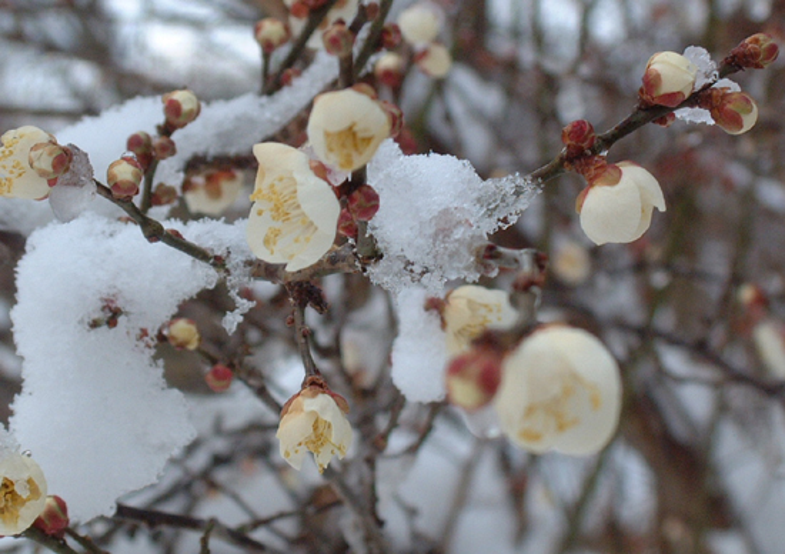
what is distance of the clump of snow near x=99, y=363 to the camera
a: 0.270 m b: 0.163 m
-> b
What's the camera depth reading for the cream colored petal near x=611, y=213?
a: 0.127 m b: 0.246 m c: 0.477 m
-> a
How far away from the viewer does the flower bud near x=474, y=377 sit?
a: 0.378 m b: 0.188 m c: 0.094 m
-> c
How far is point x=189, y=167 from me, looking through this camera?
a: 0.036 m b: 0.063 m c: 0.111 m d: 0.196 m
-> d
Depth of point x=84, y=327 from the viewer?
a: 0.163 m b: 0.043 m c: 0.084 m d: 0.022 m
-> a
